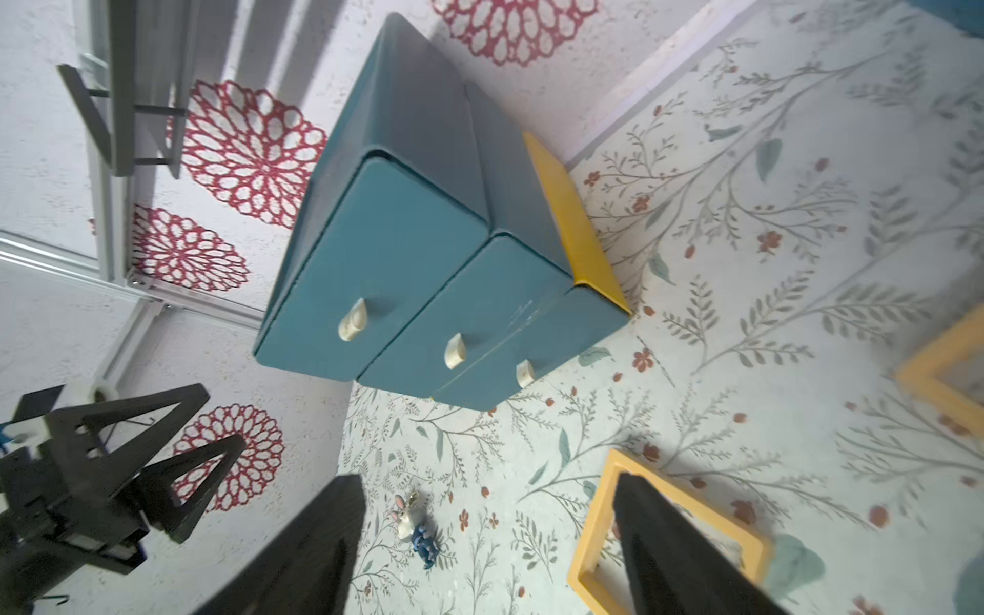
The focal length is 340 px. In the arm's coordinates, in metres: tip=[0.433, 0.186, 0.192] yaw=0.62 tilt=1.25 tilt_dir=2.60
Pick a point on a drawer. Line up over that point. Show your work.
Drawer: at (404, 255)
Where the gripper would land: (723, 525)
Gap right in the image ≈ -0.065 m
Gap up in the image ≈ 0.119 m
Image right, in the arm's axes = (cos(yaw), sin(yaw)) = (cos(0.62), sin(0.62)) = (0.814, 0.581)
Image up, in the arm's axes = (-sin(yaw), cos(yaw)) = (-0.581, 0.814)
Move = gap right * image right + gap up * image up = -0.065 * (0.814, 0.581) + 0.119 * (-0.581, 0.814) = (-0.122, 0.059) m
Goal = tip + move = (0.433, 0.186) + (-0.122, 0.059) = (0.311, 0.245) m
Length of the move = sqrt((-0.122)^2 + 0.059^2) = 0.136 m
Lined up to begin with (within 0.02 m)? 0.136 >= 0.02, so no
